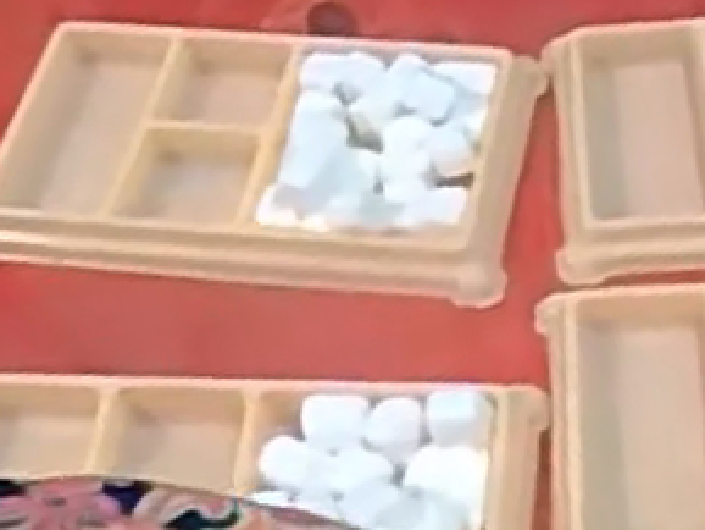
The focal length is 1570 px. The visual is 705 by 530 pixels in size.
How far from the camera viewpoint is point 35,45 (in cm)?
45.4

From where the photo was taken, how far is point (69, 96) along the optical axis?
1.469 feet

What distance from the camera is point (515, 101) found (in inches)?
16.12

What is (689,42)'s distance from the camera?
411mm

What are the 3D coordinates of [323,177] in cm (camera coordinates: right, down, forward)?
(-0.7, -2.2, 39.1)

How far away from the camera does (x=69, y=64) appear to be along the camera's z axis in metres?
0.445

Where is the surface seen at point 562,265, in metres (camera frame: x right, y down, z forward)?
(0.050, 0.000, 0.375)

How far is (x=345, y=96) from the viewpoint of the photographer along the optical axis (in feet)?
1.352

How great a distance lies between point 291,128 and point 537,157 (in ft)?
0.208

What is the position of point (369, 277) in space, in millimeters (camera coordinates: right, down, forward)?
(4, 3, 383)

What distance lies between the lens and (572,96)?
1.352ft

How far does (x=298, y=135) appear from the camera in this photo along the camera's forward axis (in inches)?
15.85

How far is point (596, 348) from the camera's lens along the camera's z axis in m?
0.363
